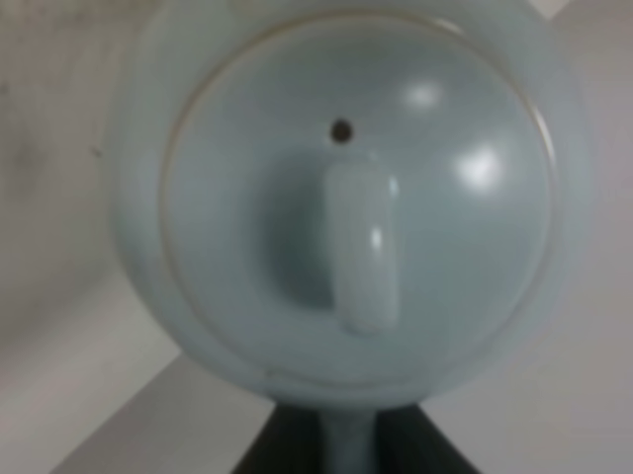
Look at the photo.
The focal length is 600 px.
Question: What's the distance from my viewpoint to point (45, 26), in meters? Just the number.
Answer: 0.142

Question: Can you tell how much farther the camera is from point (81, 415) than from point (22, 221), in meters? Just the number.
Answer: 0.100

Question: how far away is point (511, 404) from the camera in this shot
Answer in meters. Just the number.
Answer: 0.378

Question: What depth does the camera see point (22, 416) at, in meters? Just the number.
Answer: 0.239

